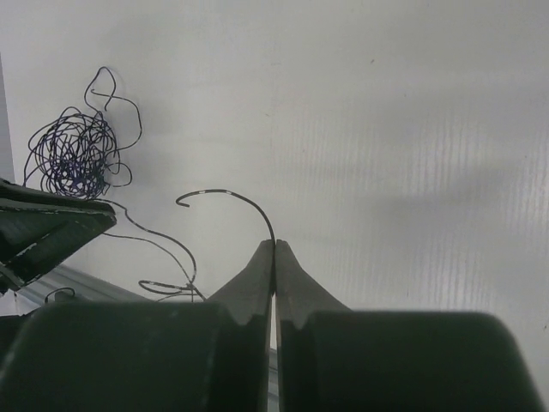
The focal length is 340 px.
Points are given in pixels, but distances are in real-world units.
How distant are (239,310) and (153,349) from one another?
43mm

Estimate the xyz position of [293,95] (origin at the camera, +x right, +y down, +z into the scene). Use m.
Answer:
(0.016, -0.097, 0.284)

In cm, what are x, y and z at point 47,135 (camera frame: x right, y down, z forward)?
(-29.5, -9.7, 42.8)

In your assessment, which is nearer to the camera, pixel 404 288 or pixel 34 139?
pixel 404 288

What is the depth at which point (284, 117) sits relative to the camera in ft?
0.957

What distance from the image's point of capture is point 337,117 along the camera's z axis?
0.870ft

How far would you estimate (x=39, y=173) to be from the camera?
0.572 metres

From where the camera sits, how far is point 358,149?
259 mm

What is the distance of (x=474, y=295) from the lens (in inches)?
8.96

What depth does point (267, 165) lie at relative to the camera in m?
0.308

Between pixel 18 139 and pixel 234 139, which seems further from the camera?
pixel 18 139

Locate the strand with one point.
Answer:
[260, 210]

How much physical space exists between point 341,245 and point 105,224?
0.201 metres

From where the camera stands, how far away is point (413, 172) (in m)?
0.239

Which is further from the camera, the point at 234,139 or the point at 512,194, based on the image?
the point at 234,139

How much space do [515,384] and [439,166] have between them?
0.225 m

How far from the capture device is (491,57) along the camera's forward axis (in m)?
0.206

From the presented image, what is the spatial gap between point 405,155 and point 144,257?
34.0 cm
